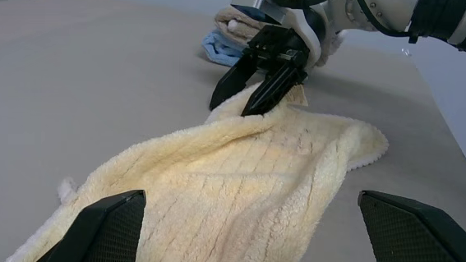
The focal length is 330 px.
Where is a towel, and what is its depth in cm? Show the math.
Position in the image: (224, 52)
Edge pixels: (212, 62), (227, 39)
Apparent span = √((227 - 212)² + (62 - 39)²) = 27 px
Real span ≈ 3.5 cm
Depth = focal length × real span / apparent span = 330 × 3.5 / 27 = 42.8 cm
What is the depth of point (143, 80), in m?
0.36
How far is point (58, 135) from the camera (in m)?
0.25
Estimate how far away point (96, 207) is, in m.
0.08
